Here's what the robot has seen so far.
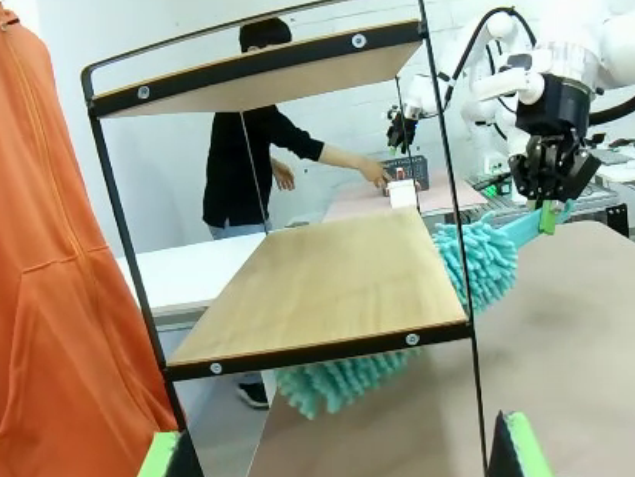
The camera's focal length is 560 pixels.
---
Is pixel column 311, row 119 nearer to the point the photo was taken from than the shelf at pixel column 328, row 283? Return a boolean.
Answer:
false
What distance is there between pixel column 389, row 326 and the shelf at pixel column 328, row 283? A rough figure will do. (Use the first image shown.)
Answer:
Somewhere around 12 centimetres.
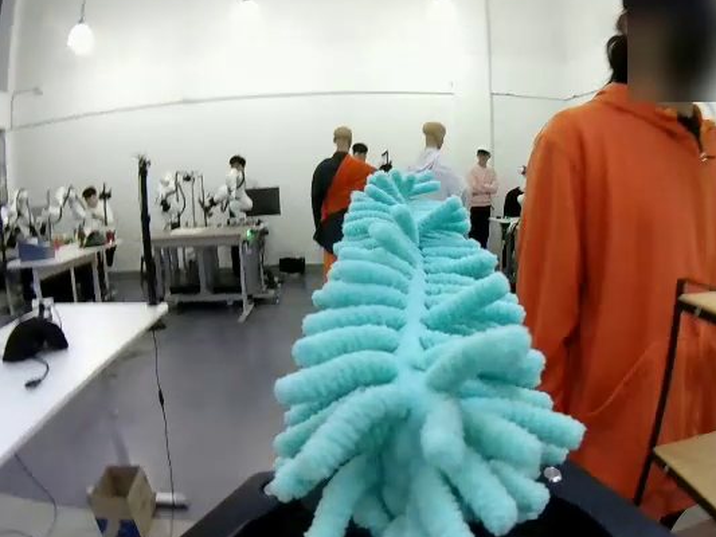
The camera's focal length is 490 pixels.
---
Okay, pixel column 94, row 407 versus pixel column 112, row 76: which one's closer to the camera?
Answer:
Going with pixel column 94, row 407.
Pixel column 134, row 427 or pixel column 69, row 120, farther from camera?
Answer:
Pixel column 69, row 120 lies farther out.
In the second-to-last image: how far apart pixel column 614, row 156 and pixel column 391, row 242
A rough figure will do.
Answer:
Roughly 217 centimetres.
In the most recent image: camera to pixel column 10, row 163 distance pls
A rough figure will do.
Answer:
594 centimetres or so.
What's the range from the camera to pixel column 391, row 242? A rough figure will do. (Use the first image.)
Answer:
55 centimetres, roughly.
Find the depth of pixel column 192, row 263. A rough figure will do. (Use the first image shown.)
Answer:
142 centimetres.
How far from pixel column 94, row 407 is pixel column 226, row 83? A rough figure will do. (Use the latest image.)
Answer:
I'd say 443 centimetres.
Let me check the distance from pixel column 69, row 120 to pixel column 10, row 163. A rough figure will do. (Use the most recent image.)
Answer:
131 centimetres or so.
